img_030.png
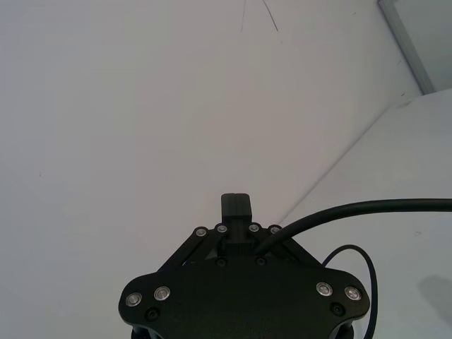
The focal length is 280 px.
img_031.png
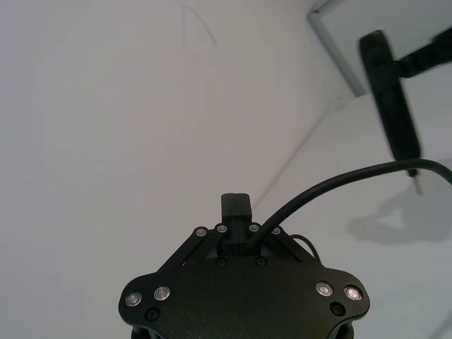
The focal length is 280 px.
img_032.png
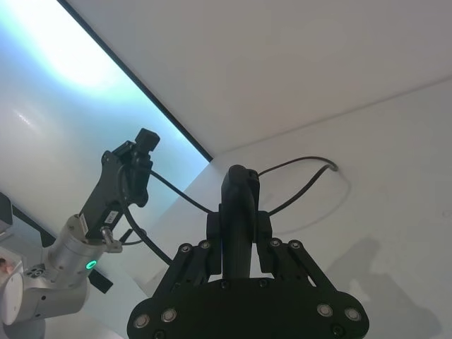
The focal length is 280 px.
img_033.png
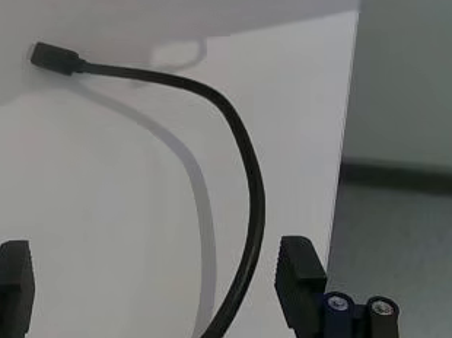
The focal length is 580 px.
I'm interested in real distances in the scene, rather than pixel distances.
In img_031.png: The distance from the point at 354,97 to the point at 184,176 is 67.2 cm.
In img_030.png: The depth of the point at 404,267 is 32.6 cm.
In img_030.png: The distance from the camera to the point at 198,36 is 48.1 cm.
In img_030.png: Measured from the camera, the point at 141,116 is 43.6 cm away.
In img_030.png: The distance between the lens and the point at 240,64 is 52.4 cm.
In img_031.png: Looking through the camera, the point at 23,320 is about 36.7 cm away.
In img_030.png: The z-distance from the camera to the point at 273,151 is 56.0 cm.
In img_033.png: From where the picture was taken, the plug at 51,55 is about 32.5 cm away.
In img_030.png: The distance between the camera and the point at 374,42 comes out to 70.5 cm.
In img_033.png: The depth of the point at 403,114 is 98.8 cm.
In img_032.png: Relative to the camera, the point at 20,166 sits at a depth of 112.9 cm.
